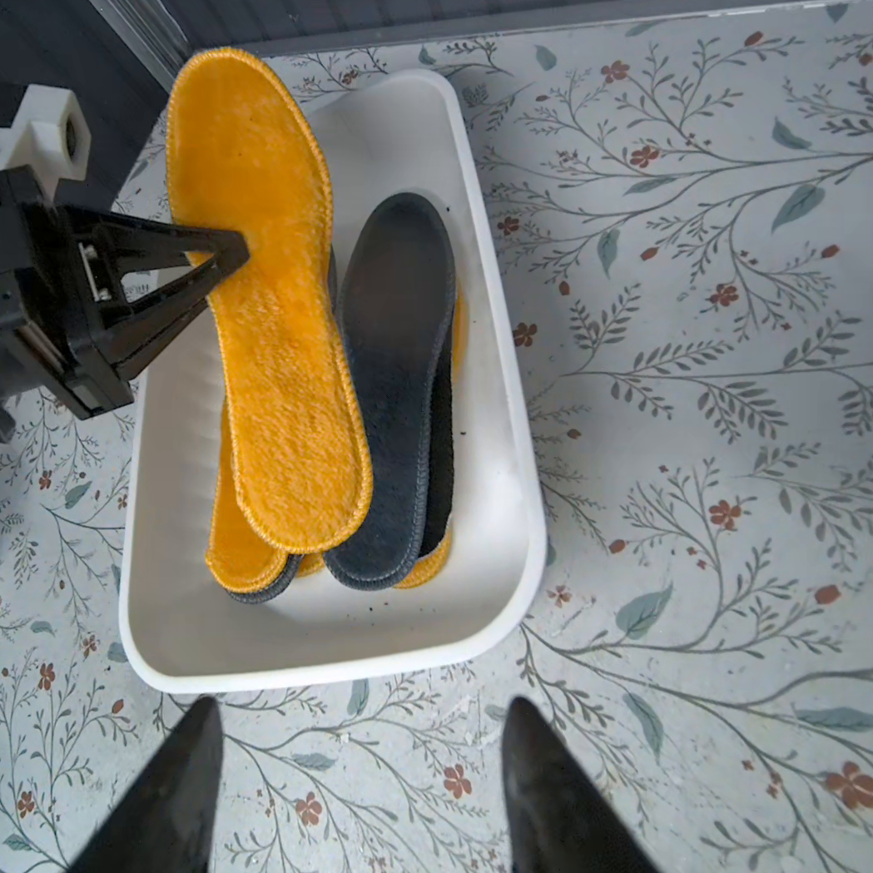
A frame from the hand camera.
Input: Please estimate the fingertips' distance from the orange-yellow insole at (x=276, y=309). [cm] Leave out the unit.
Output: 20.7
